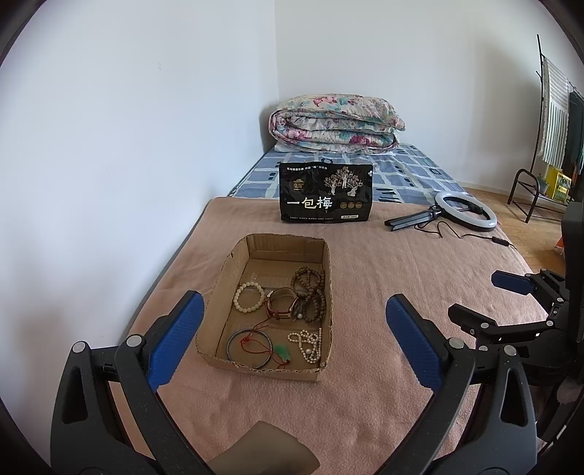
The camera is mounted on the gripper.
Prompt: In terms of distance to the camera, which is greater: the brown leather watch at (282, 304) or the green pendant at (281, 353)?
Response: the brown leather watch

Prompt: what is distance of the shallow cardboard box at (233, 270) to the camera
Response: 395 mm

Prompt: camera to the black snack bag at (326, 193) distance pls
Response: 547 mm

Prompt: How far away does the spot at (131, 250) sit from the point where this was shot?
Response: 357 mm

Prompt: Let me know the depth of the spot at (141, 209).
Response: 383 mm

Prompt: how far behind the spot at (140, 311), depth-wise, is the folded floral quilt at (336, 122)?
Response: 738 mm

